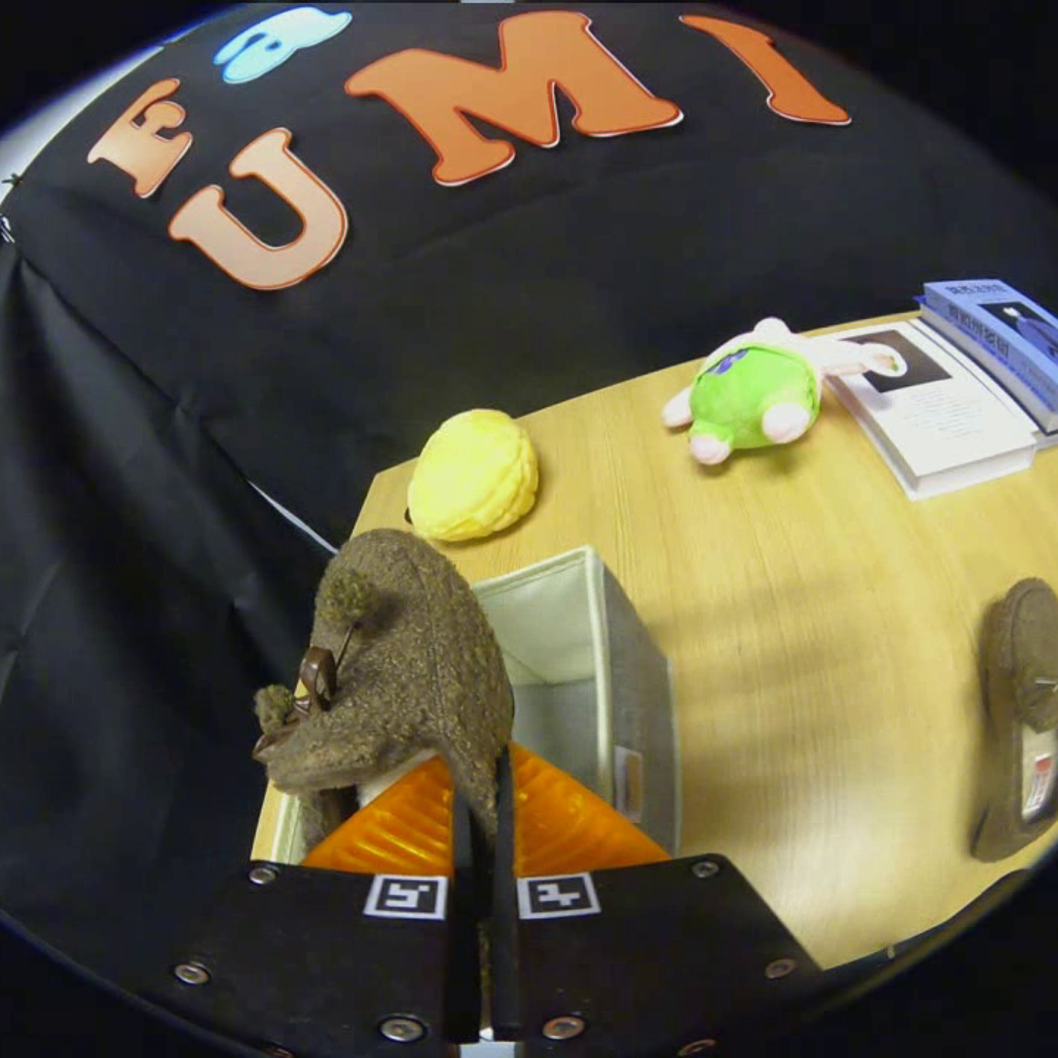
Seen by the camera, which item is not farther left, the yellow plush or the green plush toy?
The green plush toy.
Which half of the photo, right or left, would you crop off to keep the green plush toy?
Left.
